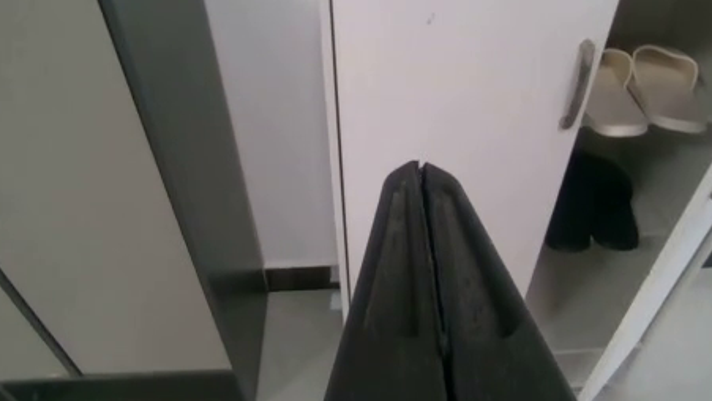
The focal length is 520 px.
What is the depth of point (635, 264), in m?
0.866
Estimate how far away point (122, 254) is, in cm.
70.3
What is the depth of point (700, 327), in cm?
116.5
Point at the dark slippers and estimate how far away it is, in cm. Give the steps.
Position in the image: (594, 204)
Endpoints: (592, 155), (592, 242)
Size in pixels = 242 - 155 = 87 px
True size ≈ 13.7 cm
Distance = focal length * true size / size in pixels = 520 * 13.7 / 87 = 81.9 cm
